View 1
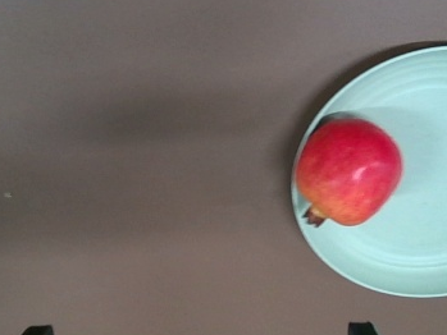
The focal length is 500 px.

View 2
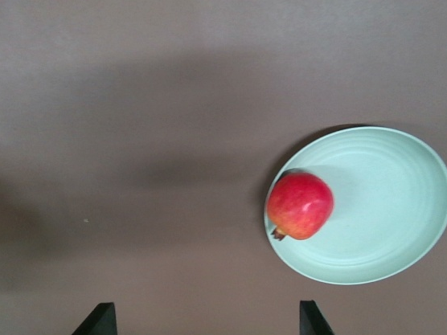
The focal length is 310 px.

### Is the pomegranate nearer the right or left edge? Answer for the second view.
Right

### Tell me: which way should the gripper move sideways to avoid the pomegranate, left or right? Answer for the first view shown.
Left

